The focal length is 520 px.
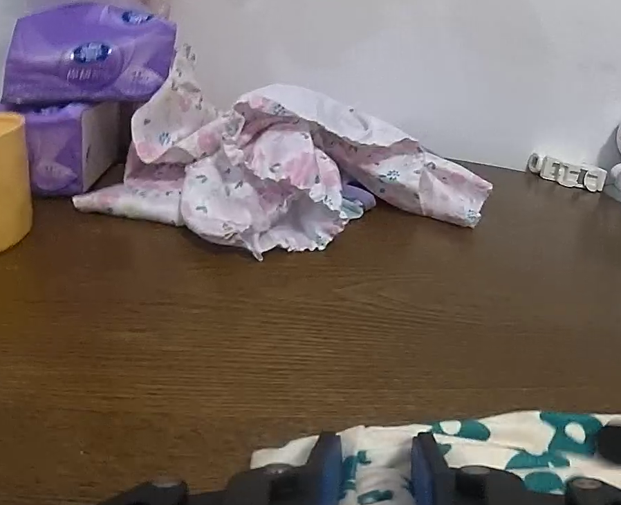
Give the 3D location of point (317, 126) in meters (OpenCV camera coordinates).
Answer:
(0.004, -0.087, 0.348)

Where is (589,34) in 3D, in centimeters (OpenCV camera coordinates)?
(35.6, -30.8, 57.0)

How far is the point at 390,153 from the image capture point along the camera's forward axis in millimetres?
388

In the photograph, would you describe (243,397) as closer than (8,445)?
No

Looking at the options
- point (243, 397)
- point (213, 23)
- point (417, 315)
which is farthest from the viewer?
point (213, 23)

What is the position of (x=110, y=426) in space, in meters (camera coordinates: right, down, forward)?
(-0.080, 0.064, 0.182)

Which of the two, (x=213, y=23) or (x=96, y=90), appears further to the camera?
(x=213, y=23)

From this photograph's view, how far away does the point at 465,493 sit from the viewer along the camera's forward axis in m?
0.094

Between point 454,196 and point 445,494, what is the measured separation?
0.342m

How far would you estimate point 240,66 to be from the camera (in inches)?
22.85

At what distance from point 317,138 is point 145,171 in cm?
13.6

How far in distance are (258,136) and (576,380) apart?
0.249m

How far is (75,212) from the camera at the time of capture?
356 millimetres

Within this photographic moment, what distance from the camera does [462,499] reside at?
92mm

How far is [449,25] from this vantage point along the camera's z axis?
57.0cm

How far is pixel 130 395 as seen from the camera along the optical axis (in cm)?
19.9

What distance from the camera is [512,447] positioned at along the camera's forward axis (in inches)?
6.36

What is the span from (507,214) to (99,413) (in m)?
0.402

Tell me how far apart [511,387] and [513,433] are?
6.5 cm

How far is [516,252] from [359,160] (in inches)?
5.57

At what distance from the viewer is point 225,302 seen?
271mm

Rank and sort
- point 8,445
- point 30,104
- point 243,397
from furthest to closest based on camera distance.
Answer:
point 30,104 → point 243,397 → point 8,445

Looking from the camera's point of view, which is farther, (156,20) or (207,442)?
(156,20)
